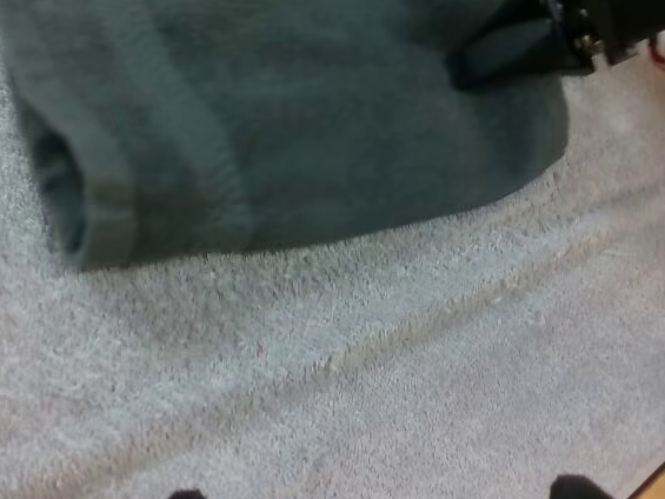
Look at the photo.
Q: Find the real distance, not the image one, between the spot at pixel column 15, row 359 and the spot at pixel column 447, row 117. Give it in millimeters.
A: approx. 250 millimeters
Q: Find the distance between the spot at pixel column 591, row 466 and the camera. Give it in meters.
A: approx. 0.365 meters
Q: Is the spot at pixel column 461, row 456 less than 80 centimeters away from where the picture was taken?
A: yes
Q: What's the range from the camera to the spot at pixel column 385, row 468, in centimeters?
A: approx. 31.1 centimeters
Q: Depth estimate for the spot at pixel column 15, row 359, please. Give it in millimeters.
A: approx. 259 millimeters
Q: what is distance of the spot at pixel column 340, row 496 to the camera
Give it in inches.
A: approx. 11.7 inches
